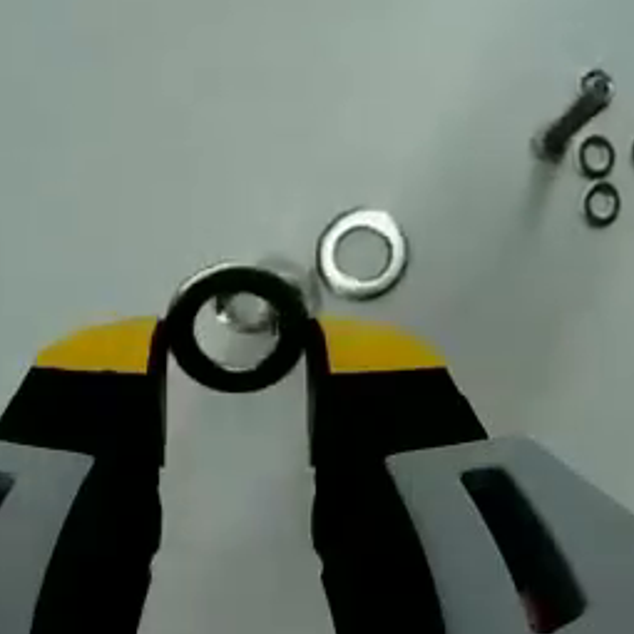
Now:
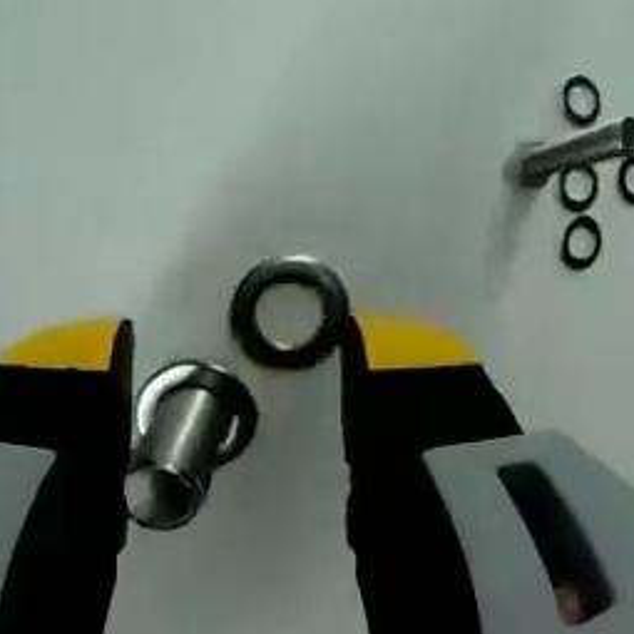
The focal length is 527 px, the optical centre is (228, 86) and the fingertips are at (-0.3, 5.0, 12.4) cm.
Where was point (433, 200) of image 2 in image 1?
[470, 174]
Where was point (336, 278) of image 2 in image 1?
[400, 229]
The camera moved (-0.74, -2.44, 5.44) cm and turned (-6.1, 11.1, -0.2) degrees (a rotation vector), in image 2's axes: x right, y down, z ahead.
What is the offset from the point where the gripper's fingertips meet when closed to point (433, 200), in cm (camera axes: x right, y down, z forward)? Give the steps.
Match in image 1: (470, 174)
Lens distortion: large, but it mostly cancels out here
With the camera's turn undone = (470, 174) rotated by (6.1, -11.1, 0.2) degrees = (353, 114)
Shift in y = 114 − 200 = -86 px
Pixels from centre = 114 − 86 = 28 px
Depth = (focal length × move down − pixels from centre × move ahead) ÷ shift = (527 × (-2.44) − 28 × 5.44) ÷ (-86) = (-1285.88 − 152.32) ÷ (-86) = -1438.2 ÷ (-86) = 16.7 cm
Right of the camera ≈ 7.0 cm
Down from the camera ≈ 3.9 cm
From the fingertips = (right, down, depth) − fingertips = (7.0, 3.9, 16.7) − (-0.3, 5.0, 12.4) = (7.3, -1.1, 4.3) cm
Is that point where the fingertips would close? no
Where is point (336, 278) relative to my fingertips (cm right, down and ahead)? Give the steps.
Match in image 1: (400, 229)
Lens distortion: large, but it mostly cancels out here
With the camera's turn undone = (400, 229) rotated by (6.1, -11.1, 0.2) degrees = (290, 166)
Shift in y = 166 − 278 = -112 px
Pixels from centre = 166 − 86 = 80 px
Depth = (focal length × move down − pixels from centre × move ahead) ÷ shift = (527 × (-2.44) − 80 × 5.44) ÷ (-112) = (-1285.88 − 435.2) ÷ (-112) = -1721.08 ÷ (-112) = 15.4 cm
Right of the camera ≈ 3.4 cm
Down from the camera ≈ 6.0 cm
From the fingertips = (right, down, depth) − fingertips = (3.4, 6.0, 15.4) − (-0.3, 5.0, 12.4) = (3.7, 1.0, 3.0) cm
Is that point where the fingertips would close? no
